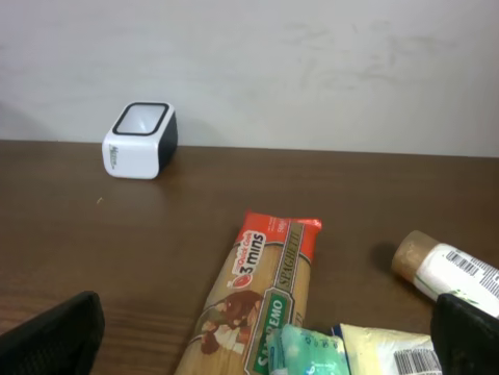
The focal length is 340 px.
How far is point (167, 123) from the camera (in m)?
0.540
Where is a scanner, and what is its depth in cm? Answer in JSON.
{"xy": [139, 140], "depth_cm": 50.5}
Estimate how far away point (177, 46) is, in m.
0.561
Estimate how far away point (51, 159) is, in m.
0.590
